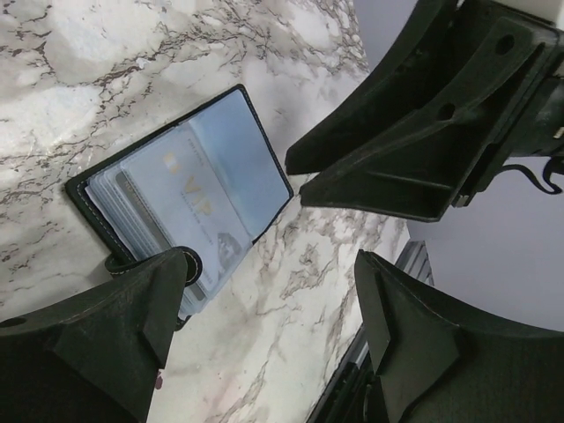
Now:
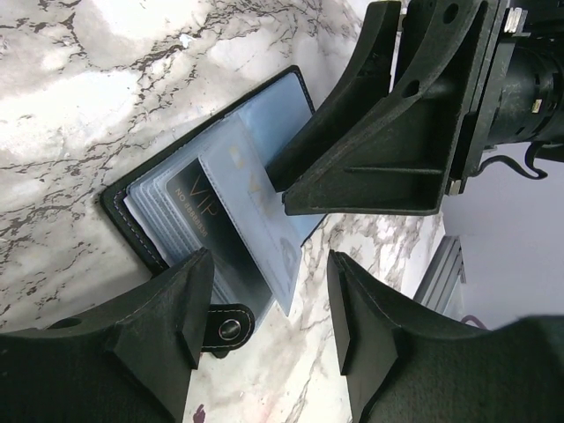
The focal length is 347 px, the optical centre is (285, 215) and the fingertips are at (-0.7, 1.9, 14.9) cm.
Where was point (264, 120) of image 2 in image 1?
[213, 128]
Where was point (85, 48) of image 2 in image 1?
[54, 68]
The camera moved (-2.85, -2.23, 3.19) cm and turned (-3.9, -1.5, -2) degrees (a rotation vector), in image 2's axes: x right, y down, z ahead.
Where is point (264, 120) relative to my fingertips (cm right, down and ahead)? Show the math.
In image 1: (213, 128)
Lens distortion: small
With the camera's turn undone = (213, 128) rotated by (3.9, 1.5, 2) degrees = (225, 101)
Disparity in x = 225 - 264 = -39 px
Pixels from centre = 225 - 285 = -60 px
Depth = (focal length * move right - pixels from centre * move ahead) / disparity = (347 * (-2.85) - (-60) * 3.19) / (-39) = (-988.95 - (-191.4)) / (-39) = -797.55 / (-39) = 20.4 cm
Right of the camera = (x - centre x) * depth / focal length = (264 - 285) * 20.4 / 347 = -1.2 cm
Down from the camera = (y - centre y) * depth / focal length = (120 - 215) * 20.4 / 347 = -5.6 cm
Offset = (right, down, depth) - fingertips = (-1.2, -5.6, 20.4) - (-0.7, 1.9, 14.9) = (-0.5, -7.5, 5.5) cm
Between the fingers? no
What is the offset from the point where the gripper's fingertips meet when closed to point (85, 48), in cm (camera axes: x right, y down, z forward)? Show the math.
In image 1: (54, 68)
Lens distortion: small
With the camera's turn undone = (54, 68) rotated by (3.9, 1.5, 2) degrees = (65, 34)
Disparity in x = 65 - 85 = -20 px
Pixels from centre = 65 - 285 = -220 px
Depth = (focal length * move right - pixels from centre * move ahead) / disparity = (347 * (-2.85) - (-220) * 3.19) / (-20) = (-988.95 - (-701.8)) / (-20) = -287.15 / (-20) = 14.4 cm
Right of the camera ≈ -8.5 cm
Down from the camera ≈ -7.0 cm
Offset = (right, down, depth) - fingertips = (-8.5, -7.0, 14.4) - (-0.7, 1.9, 14.9) = (-7.8, -8.9, -0.5) cm
Between the fingers? no
